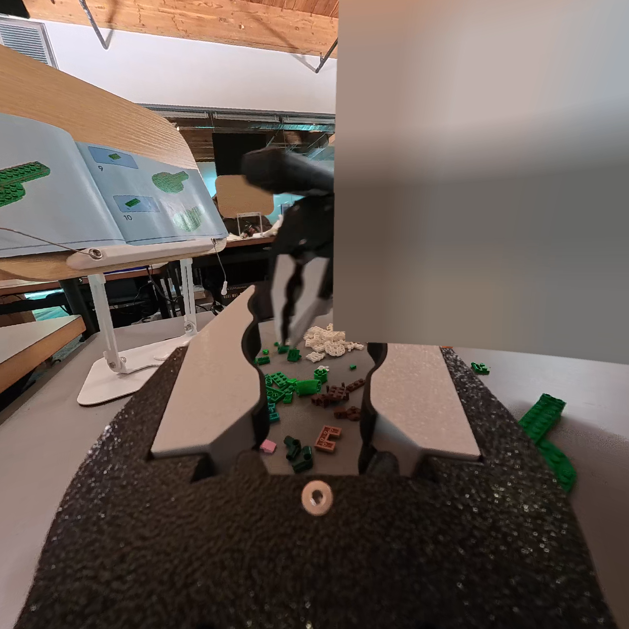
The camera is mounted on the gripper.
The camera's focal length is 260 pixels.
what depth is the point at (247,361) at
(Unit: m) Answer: 0.09 m
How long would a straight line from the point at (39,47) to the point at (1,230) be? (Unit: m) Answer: 4.18 m
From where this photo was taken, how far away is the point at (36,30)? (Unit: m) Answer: 2.52 m
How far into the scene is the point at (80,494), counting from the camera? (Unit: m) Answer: 0.05 m
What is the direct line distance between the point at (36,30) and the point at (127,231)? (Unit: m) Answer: 4.17 m
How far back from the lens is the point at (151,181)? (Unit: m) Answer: 0.37 m
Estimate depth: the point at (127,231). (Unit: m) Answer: 0.32 m
